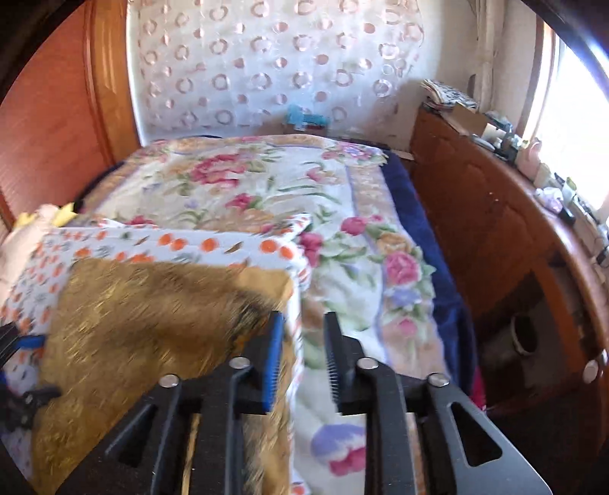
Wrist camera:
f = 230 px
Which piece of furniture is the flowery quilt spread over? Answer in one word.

Bed

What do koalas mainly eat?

Eucalyptus leaves

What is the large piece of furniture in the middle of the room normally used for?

It is normally used for sleeping or resting on.

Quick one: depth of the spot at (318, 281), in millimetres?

538 millimetres

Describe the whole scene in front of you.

I'm looking into a bedroom with a bed covered in flowery fabric, and a brown fuzzy cloth lies nearby on white fabric with orange spots. A curtain with a circle pattern hangs at the back, and a wooden cabinet cluttered with small items stands on the right beside a bright window. The dark jaws of my gripper are visible at the bottom.

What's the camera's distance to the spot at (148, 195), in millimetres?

750 millimetres

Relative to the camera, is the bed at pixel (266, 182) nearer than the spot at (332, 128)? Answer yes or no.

Yes

